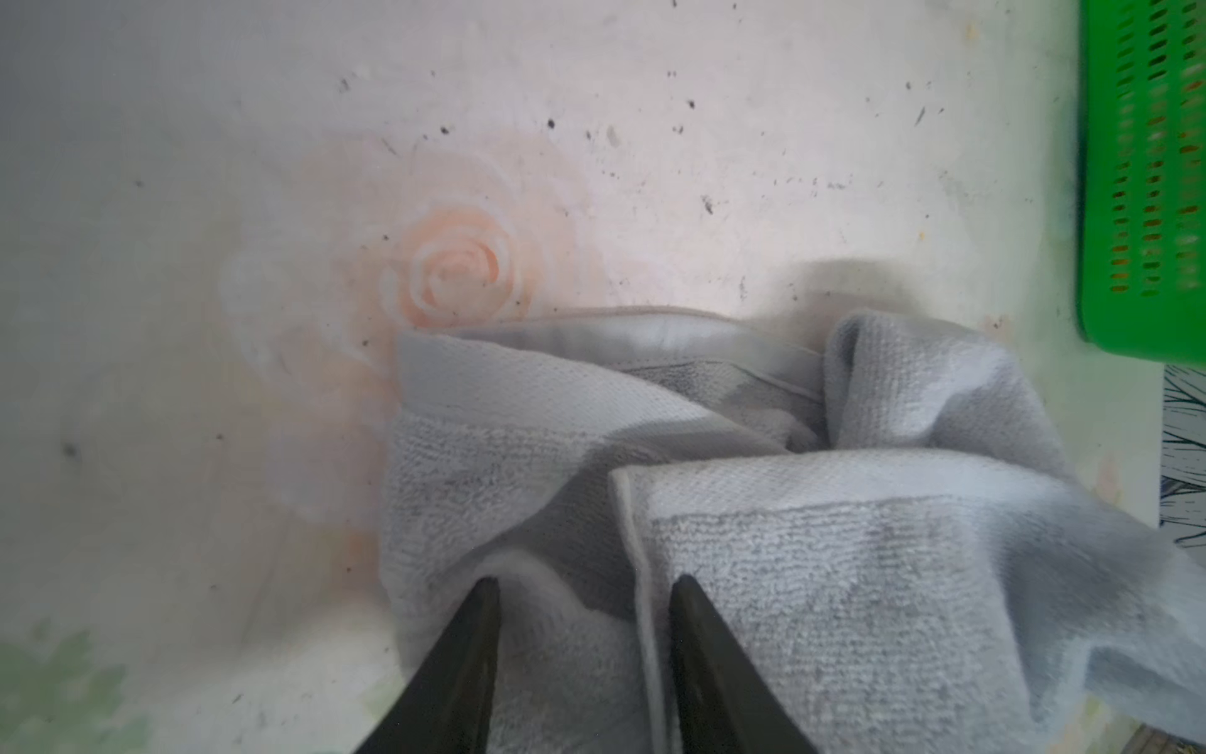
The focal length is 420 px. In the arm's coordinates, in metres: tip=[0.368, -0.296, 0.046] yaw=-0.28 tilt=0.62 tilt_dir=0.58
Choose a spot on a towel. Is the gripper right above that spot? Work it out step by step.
Towel: at (848, 555)
Where the gripper would land: (538, 550)
Gap right in the picture ≈ 0.065 m
Gap up in the picture ≈ 0.005 m
Picture right, in the arm's axes = (cos(yaw), sin(yaw)) = (cos(-0.28), sin(-0.28)) = (0.961, -0.276)
Picture up, in the arm's axes = (-sin(yaw), cos(yaw)) = (0.276, 0.961)
Move = gap right * picture right + gap up * picture up = 0.065 * (0.961, -0.276) + 0.005 * (0.276, 0.961) = (0.064, -0.013) m
New position = tip + move = (0.368, -0.296) + (0.064, -0.013) = (0.432, -0.309) m
Distance to move = sqrt(0.064^2 + (-0.013)^2) = 0.065 m
Lined up (within 0.02 m)? 0.065 >= 0.02, so no
